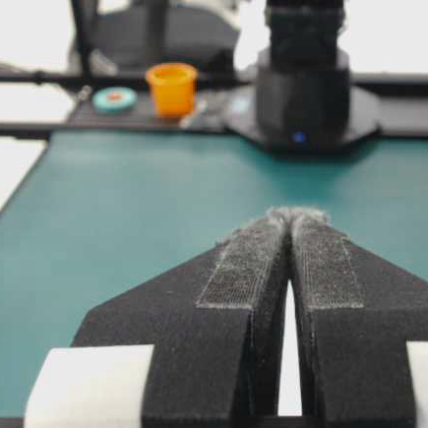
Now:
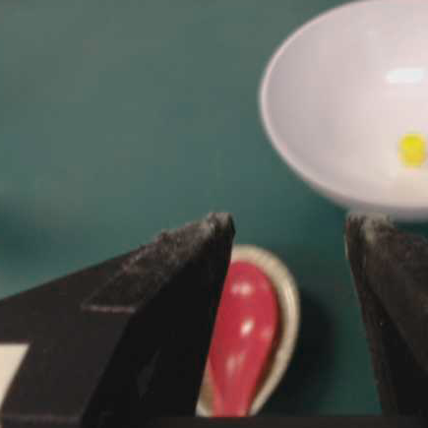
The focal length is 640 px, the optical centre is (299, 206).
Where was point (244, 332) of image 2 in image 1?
out of view
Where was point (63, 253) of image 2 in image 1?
out of view
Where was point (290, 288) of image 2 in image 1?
out of view
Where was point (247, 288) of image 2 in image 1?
out of view
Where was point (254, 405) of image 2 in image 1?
out of view
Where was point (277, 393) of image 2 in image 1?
out of view
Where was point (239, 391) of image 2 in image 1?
out of view
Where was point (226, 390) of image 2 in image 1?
out of view
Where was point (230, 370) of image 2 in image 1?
out of view
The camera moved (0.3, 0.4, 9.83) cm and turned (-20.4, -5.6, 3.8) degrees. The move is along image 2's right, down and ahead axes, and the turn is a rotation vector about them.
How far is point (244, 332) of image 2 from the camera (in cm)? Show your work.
Match in image 1: out of view, so can't triangulate
Depth by eye ≈ 29.9 cm
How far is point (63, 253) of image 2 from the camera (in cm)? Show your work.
Match in image 1: out of view, so can't triangulate
Depth by eye ≈ 36.5 cm
